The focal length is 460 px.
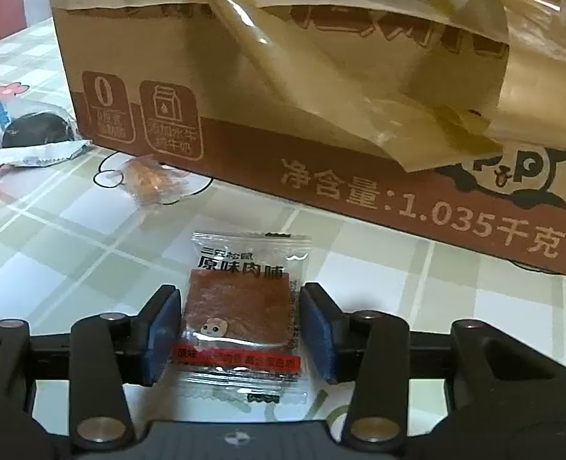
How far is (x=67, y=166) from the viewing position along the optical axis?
24.9 cm

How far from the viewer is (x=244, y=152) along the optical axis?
21.3 cm

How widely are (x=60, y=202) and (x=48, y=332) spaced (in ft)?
0.283

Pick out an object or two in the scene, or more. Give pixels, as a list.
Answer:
- clear-wrapped brown jerky square [239,310]

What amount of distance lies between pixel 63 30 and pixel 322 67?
0.556 ft

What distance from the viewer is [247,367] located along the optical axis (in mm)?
133

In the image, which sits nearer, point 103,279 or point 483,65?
point 483,65

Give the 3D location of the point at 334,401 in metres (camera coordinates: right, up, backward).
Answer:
(0.017, -0.054, -0.139)

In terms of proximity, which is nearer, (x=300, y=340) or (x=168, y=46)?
(x=300, y=340)

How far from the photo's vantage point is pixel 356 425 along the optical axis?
6.3cm

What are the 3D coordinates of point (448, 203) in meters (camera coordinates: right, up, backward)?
(0.068, 0.010, -0.183)

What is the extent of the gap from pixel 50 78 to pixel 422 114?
350 millimetres

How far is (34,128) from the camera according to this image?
0.238 meters

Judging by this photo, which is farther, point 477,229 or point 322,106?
point 477,229

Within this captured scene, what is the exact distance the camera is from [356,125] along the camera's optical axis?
0.383 ft

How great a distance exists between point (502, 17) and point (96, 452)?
0.505ft

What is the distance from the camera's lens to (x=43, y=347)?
83mm

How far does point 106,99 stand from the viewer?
232 millimetres
